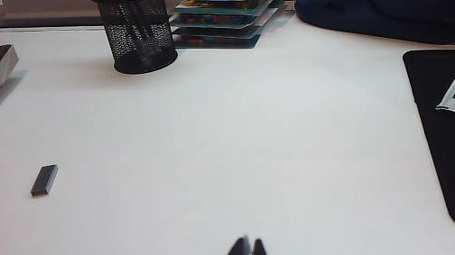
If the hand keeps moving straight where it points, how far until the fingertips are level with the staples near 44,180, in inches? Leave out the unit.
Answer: 7.6
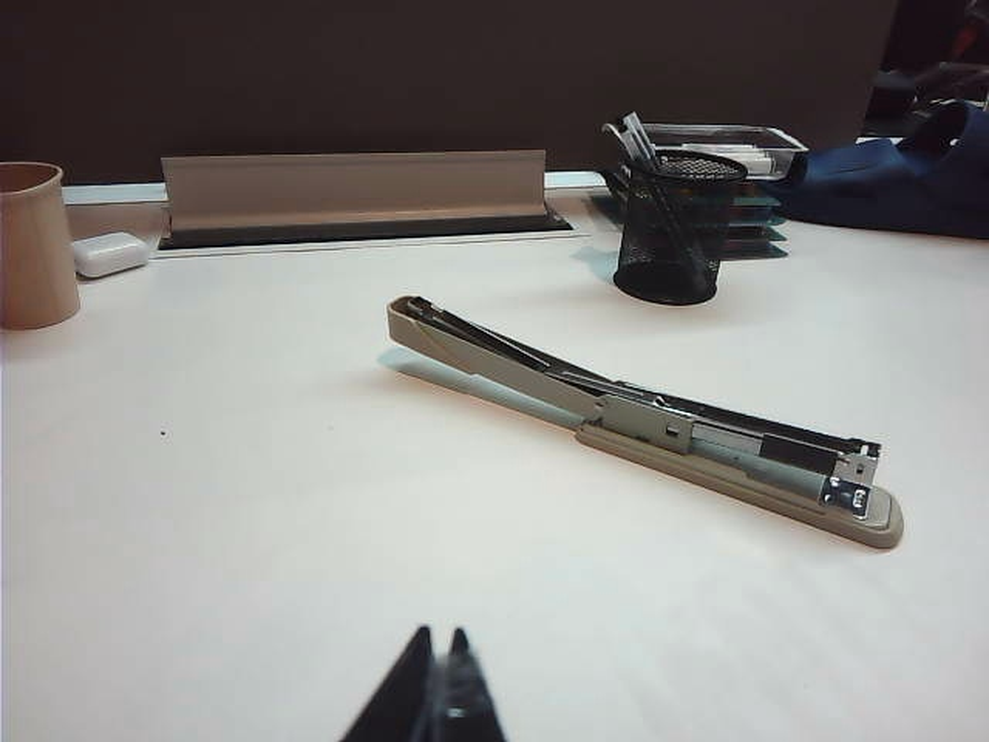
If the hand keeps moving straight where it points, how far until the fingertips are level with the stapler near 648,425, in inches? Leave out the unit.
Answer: 9.6
